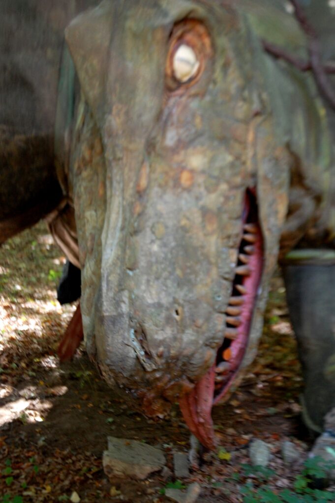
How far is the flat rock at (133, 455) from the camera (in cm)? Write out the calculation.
Endpoints: (102, 454), (165, 463)
Actual span ≈ 30.0 cm
Span in pixels = √((165 − 102)² + (463 − 454)²) = 64 px
Focal length ≈ 600 px
Distance = focal length × actual span / span in pixels = 600 × 30.0 / 64 = 281.2 cm
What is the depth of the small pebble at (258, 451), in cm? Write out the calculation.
Endpoints: (259, 439), (259, 466)
Actual span ≈ 12.6 cm
Span in pixels = 466 − 439 = 27 px
Distance = focal length × actual span / span in pixels = 600 × 12.6 / 27 = 280.0 cm
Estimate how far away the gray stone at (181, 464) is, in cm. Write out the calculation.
Endpoints: (180, 452), (181, 478)
Actual span ≈ 12.0 cm
Span in pixels = √((181 − 180)² + (478 − 452)²) = 26 px
Distance = focal length × actual span / span in pixels = 600 × 12.0 / 26 = 276.9 cm
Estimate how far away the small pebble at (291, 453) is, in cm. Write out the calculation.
Endpoints: (289, 441), (289, 464)
Actual span ≈ 10.5 cm
Span in pixels = 464 − 441 = 23 px
Distance = focal length × actual span / span in pixels = 600 × 10.5 / 23 = 273.9 cm
